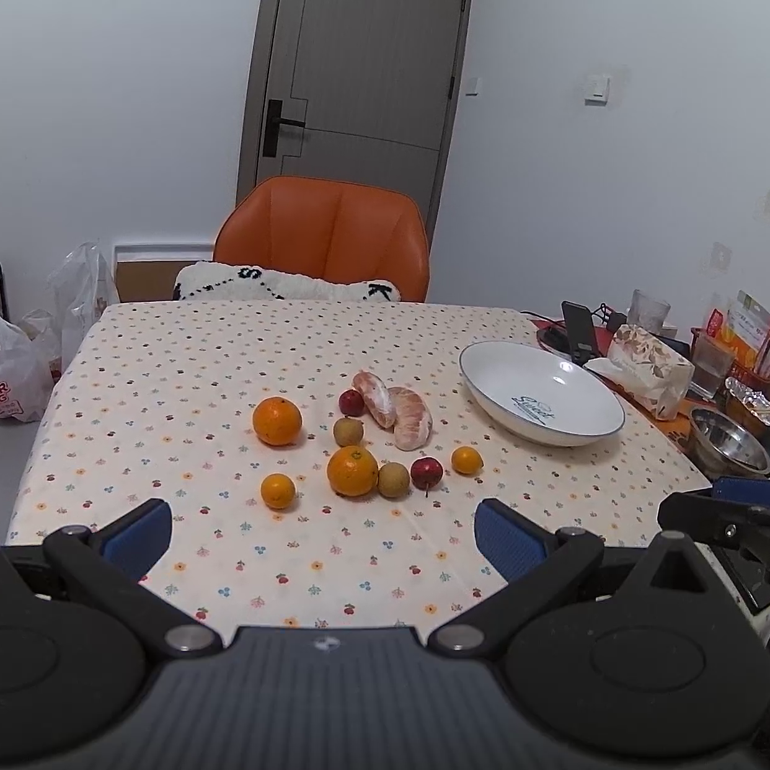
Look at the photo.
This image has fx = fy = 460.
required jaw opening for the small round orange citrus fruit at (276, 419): 4 centimeters.
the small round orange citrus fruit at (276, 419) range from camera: 38 centimeters.
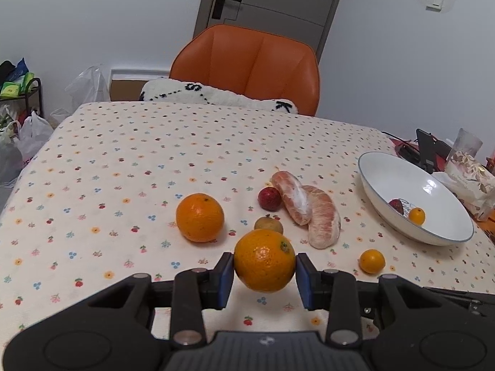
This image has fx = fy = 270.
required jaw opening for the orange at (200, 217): 4 centimeters.
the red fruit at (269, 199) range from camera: 28 centimeters.
